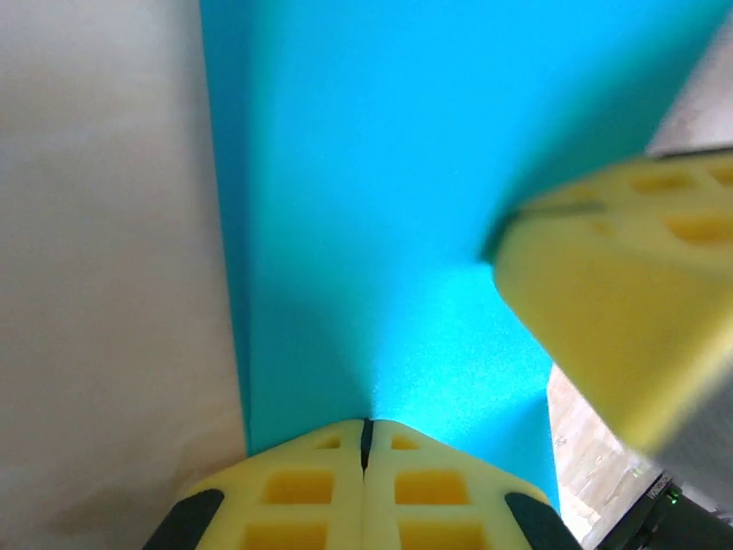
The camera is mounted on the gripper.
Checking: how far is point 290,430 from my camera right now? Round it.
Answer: I'd say 7 centimeters.
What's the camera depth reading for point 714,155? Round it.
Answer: 8 centimeters, roughly.
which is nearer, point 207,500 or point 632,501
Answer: Point 207,500, by the look of it.
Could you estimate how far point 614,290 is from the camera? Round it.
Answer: Roughly 6 centimeters.
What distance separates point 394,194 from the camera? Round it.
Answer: Close to 6 centimeters.
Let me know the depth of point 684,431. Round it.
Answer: About 6 centimeters.
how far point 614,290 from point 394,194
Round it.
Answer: I'd say 3 centimeters.
